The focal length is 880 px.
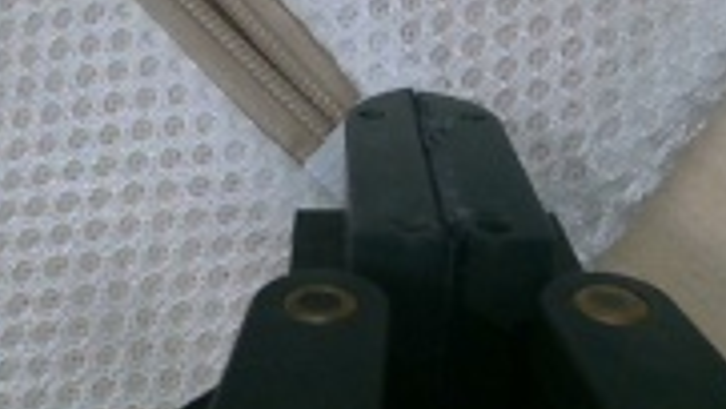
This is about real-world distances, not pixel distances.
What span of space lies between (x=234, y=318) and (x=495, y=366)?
4.8 centimetres

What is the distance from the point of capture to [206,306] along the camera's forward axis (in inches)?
4.57

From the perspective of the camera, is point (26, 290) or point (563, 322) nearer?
point (563, 322)

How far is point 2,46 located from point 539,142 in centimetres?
7.5

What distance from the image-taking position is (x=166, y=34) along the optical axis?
117mm

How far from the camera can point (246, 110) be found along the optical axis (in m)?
0.12

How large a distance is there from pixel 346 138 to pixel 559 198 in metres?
0.04

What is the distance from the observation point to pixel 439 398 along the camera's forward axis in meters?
0.08

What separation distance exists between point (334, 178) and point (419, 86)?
0.02 meters

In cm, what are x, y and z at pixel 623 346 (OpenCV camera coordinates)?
(1.9, 1.0, 6.6)

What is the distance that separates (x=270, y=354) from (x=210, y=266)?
0.175 feet

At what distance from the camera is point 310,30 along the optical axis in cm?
11.4

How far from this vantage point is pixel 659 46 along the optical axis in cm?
10.9

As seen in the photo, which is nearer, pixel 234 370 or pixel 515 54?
pixel 234 370

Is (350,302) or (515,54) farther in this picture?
(515,54)

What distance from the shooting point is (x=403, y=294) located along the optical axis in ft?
0.25

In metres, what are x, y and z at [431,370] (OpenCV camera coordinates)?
(0.006, 0.014, 0.077)

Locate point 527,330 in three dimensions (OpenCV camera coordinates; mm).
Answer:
(14, 10, 74)

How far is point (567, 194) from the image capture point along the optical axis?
111 mm

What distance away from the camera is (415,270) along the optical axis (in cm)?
7.5
